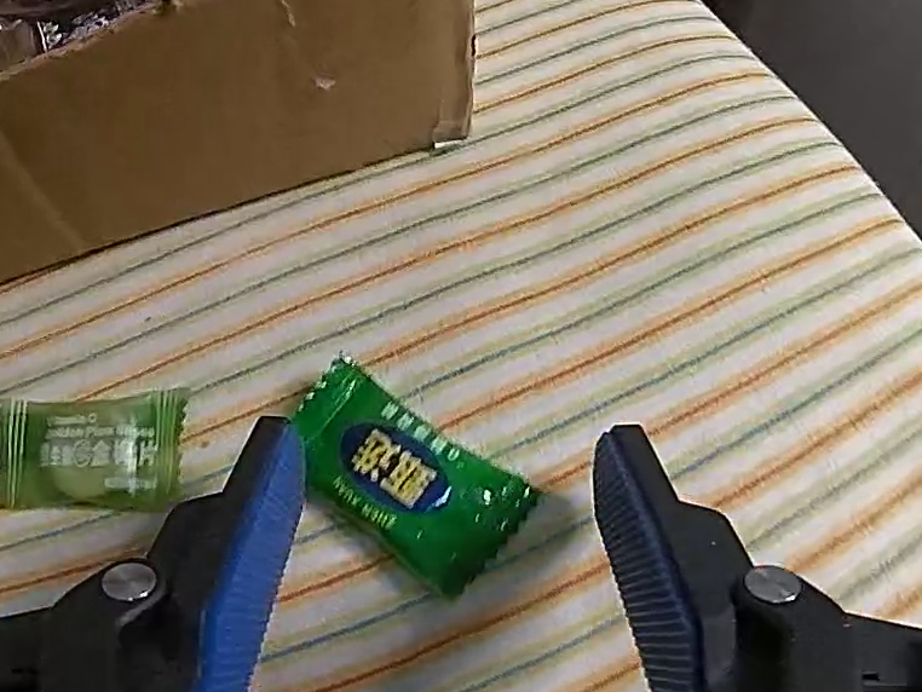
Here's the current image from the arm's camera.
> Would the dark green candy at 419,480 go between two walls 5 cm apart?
Yes
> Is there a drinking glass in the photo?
No, there isn't.
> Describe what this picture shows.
A gripper with blue-padded jaws is poised around a shiny green wrapped packet on a striped cloth, with a lighter green packet and a cardboard box nearby.
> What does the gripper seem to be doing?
Getting ready to pick up a small wrapped packet
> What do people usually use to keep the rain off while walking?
An umbrella or a raincoat
